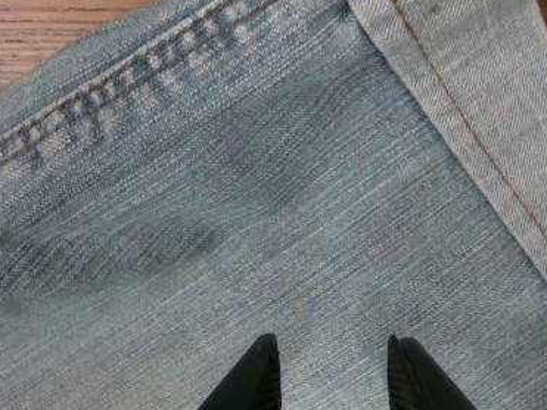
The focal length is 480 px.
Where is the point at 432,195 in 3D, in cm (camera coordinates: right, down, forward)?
(4.6, -0.3, 13.4)

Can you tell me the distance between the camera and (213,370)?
15.4 centimetres

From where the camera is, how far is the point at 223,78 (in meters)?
0.139

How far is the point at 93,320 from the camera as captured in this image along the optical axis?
0.161m

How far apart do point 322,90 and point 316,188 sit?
0.093ft

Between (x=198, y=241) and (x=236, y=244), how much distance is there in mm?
12

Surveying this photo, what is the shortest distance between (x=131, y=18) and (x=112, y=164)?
0.043 metres

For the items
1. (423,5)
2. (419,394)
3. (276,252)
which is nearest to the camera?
(419,394)

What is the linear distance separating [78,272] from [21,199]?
0.090 ft

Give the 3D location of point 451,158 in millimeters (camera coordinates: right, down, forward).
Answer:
(51, -13, 132)

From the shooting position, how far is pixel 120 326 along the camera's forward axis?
159 millimetres

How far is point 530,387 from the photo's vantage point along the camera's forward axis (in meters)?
0.134

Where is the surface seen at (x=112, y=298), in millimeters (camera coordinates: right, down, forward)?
(-49, 29, 159)

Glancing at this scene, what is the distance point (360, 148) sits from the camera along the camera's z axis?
0.137m

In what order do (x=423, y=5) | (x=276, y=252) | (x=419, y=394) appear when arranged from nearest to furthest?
(x=419, y=394) < (x=423, y=5) < (x=276, y=252)

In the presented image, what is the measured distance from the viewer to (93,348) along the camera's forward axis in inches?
6.36

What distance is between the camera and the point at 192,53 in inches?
5.51

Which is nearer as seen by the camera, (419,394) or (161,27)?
(419,394)

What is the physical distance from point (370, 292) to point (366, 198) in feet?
0.093

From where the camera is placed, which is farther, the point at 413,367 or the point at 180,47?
the point at 180,47

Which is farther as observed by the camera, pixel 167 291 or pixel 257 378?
pixel 167 291

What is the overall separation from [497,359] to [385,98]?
0.274 feet

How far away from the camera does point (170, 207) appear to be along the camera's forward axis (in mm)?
150
